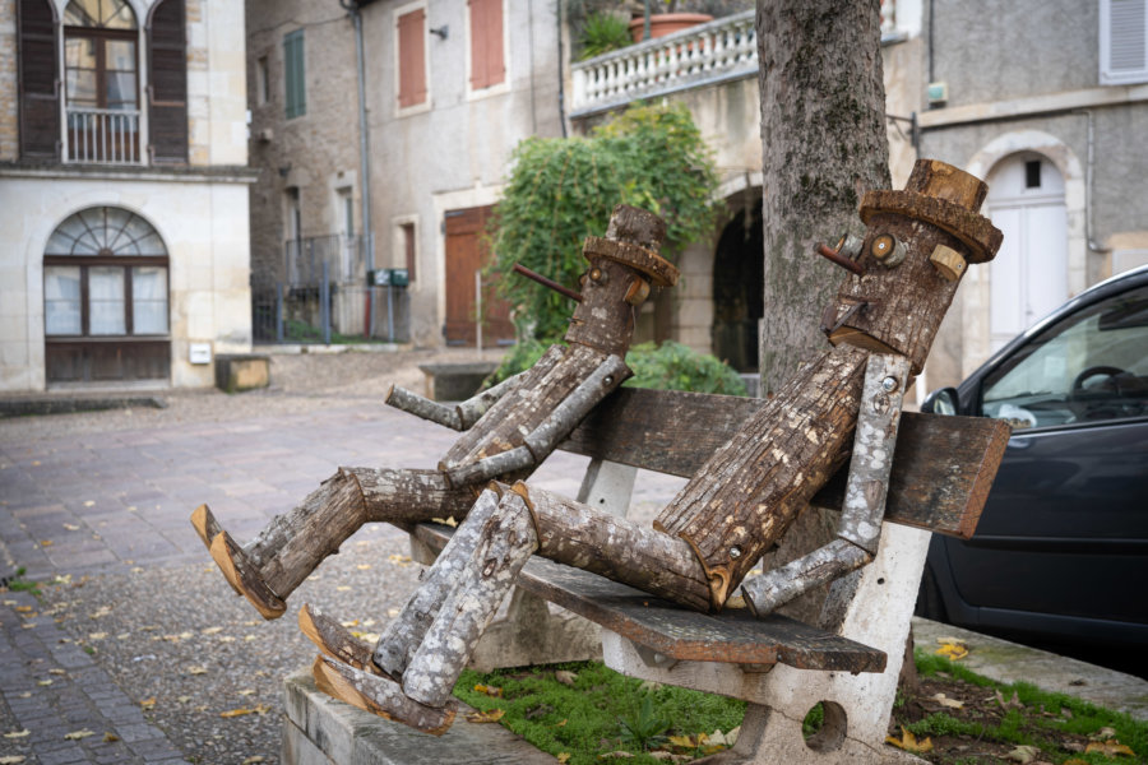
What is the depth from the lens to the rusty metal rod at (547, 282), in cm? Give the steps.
Edge pixels: (513, 266), (582, 299)
Real span parallel to the image plane ~ 22.2 cm
Span in pixels = sqrt((582 - 513)**2 + (299 - 266)**2) = 76 px
Focal length ~ 1190 px
Distance = focal length * real span / span in pixels = 1190 * 22.2 / 76 = 347.6 cm
